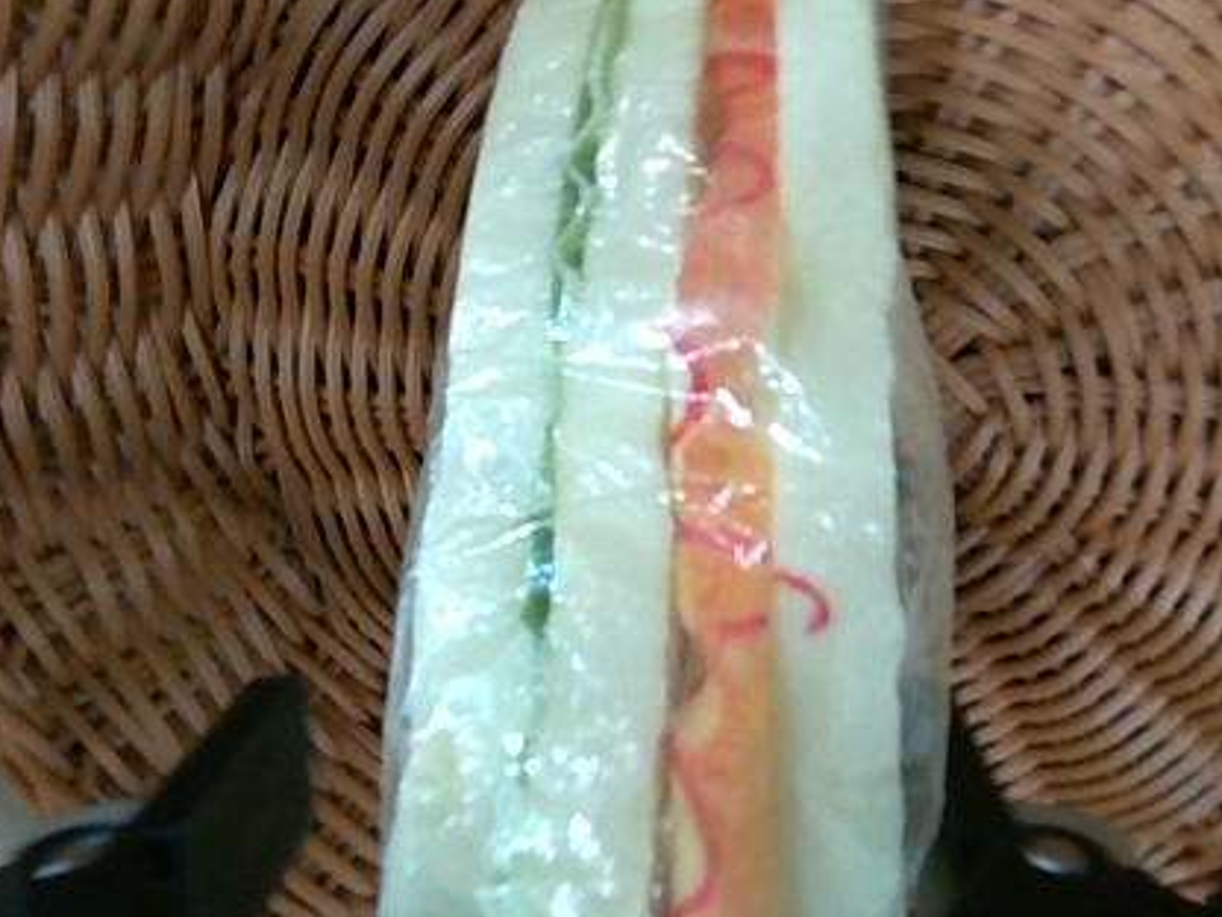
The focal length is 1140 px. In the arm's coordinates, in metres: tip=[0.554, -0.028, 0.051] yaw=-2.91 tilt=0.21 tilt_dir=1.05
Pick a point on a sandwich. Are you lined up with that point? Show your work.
Sandwich: pixel (659, 595)
Going straight down, the gripper lands at: (658, 561)
Gap right in the picture ≈ 0.016 m
Gap up in the picture ≈ 0.045 m (measured parallel to the ground, though from here the point appears below the landing spot)
Picture right, in the arm's axes = (cos(yaw), sin(yaw)) = (cos(-2.91), sin(-2.91)) = (-0.973, -0.230)
Picture up, in the arm's axes = (-sin(yaw), cos(yaw)) = (0.230, -0.973)
Move = gap right × picture right + gap up × picture up = 0.016 × (-0.973, -0.230) + 0.045 × (0.230, -0.973) = (-0.005, -0.047) m
Goal = tip + move = (0.554, -0.028) + (-0.005, -0.047) = (0.549, -0.075) m
Distance to move = √((-0.005)² + (-0.047)²) = 0.047 m
Lined up (within 0.02 m)? 0.047 ≥ 0.02, so no
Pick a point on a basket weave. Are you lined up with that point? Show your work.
Basket weave: pixel (1211, 213)
Going straight down, the gripper lands at: (658, 561)
Gap right in the picture ≈ 0.086 m
Gap up in the picture ≈ 0.065 m
Picture right, in the arm's axes = (cos(yaw), sin(yaw)) = (cos(-2.91), sin(-2.91)) = (-0.973, -0.230)
Picture up, in the arm's axes = (-sin(yaw), cos(yaw)) = (0.230, -0.973)
Move = gap right × picture right + gap up × picture up = 0.086 × (-0.973, -0.230) + 0.065 × (0.230, -0.973) = (-0.069, -0.083) m
Goal = tip + move = (0.554, -0.028) + (-0.069, -0.083) = (0.485, -0.111) m
Distance to move = √((-0.069)² + (-0.083)²) = 0.108 m
Lined up (within 0.02 m)? 0.108 ≥ 0.02, so no
